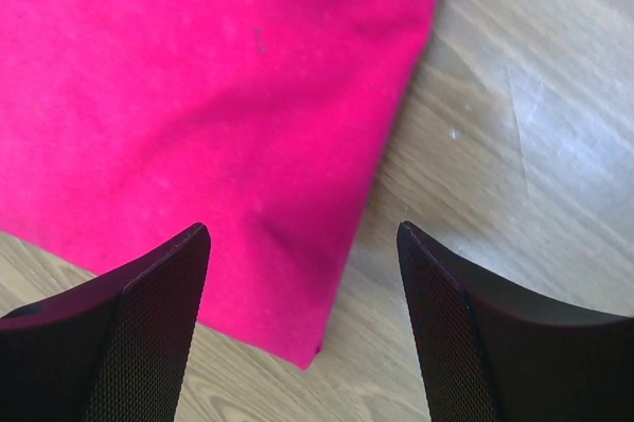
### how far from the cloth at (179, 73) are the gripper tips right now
About 8.0 centimetres

